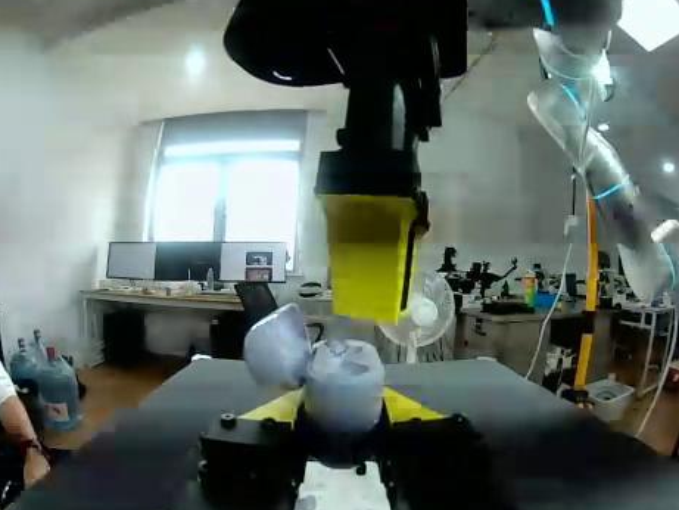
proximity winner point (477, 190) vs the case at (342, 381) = the case at (342, 381)
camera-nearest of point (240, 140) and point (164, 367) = point (164, 367)
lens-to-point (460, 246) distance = 2.71 m
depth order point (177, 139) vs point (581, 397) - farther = point (177, 139)
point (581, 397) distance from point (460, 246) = 2.12 m
